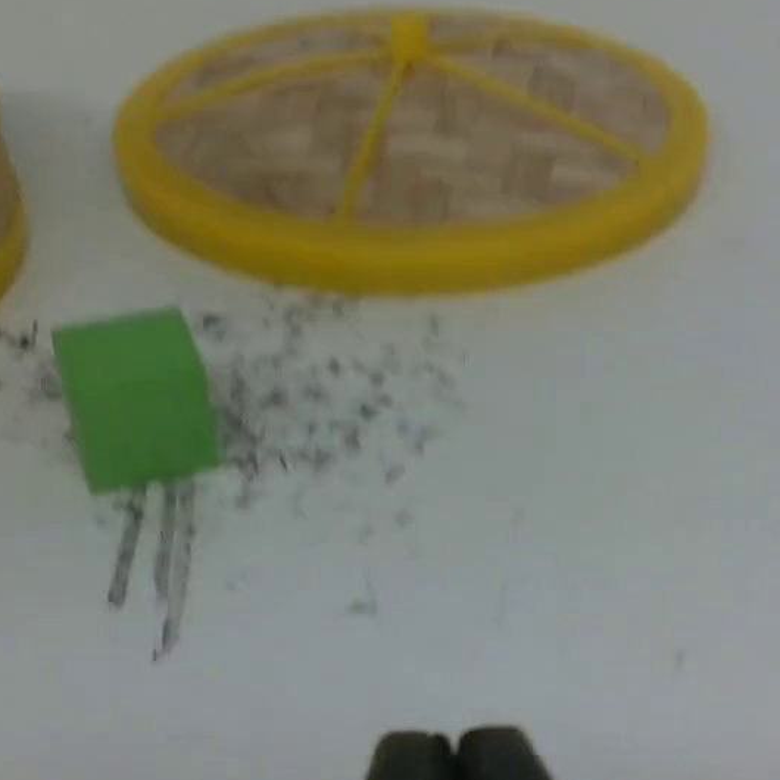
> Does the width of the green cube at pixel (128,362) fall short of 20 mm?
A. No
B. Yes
A
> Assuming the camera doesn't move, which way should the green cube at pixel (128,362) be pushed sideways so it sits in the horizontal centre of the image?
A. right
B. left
A
